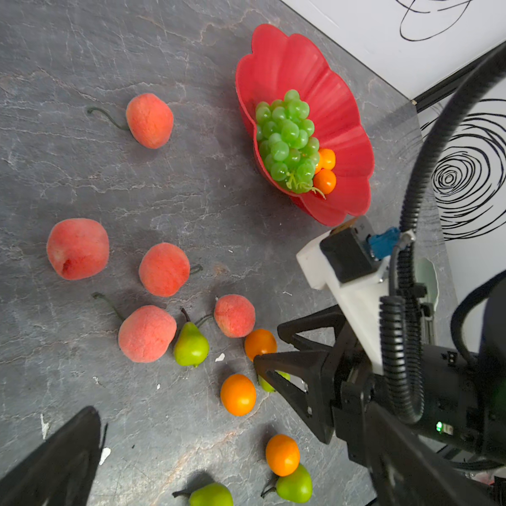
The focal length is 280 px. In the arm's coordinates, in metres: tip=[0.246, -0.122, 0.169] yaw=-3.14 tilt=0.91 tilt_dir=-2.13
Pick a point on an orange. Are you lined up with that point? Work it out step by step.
Orange: pixel (283, 454)
Spot straight below the gripper: (113, 373)
Offset right in the image ≈ 0.154 m
Offset up in the image ≈ -0.074 m
Image right, in the arm's axes = (cos(yaw), sin(yaw)) = (cos(-3.14), sin(-3.14)) = (-1.000, -0.002)
Image up, in the arm's axes = (-sin(yaw), cos(yaw)) = (0.002, -1.000)
Move = offset right × image right + offset up × image up = 0.154 × (-1.000, -0.002) + (-0.074) × (0.002, -1.000) = (-0.154, 0.074) m
Target = tip + move = (0.246, -0.122) + (-0.154, 0.074) = (0.092, -0.048) m
Length of the move = √((-0.154)² + 0.074²) = 0.171 m
Lined up (within 0.02 m)? 0.171 ≥ 0.02, so no
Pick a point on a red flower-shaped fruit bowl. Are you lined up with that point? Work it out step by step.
Red flower-shaped fruit bowl: pixel (285, 64)
Spot straight below the gripper: (113, 373)
Offset right in the image ≈ 0.180 m
Offset up in the image ≈ 0.367 m
Image right, in the arm's axes = (cos(yaw), sin(yaw)) = (cos(-3.14), sin(-3.14)) = (-1.000, -0.002)
Image up, in the arm's axes = (-sin(yaw), cos(yaw)) = (0.002, -1.000)
Move = offset right × image right + offset up × image up = 0.180 × (-1.000, -0.002) + 0.367 × (0.002, -1.000) = (-0.179, -0.367) m
Target = tip + move = (0.246, -0.122) + (-0.179, -0.367) = (0.067, -0.489) m
Length of the move = √((-0.179)² + (-0.367)²) = 0.408 m
Lined up (within 0.02 m)? 0.408 ≥ 0.02, so no
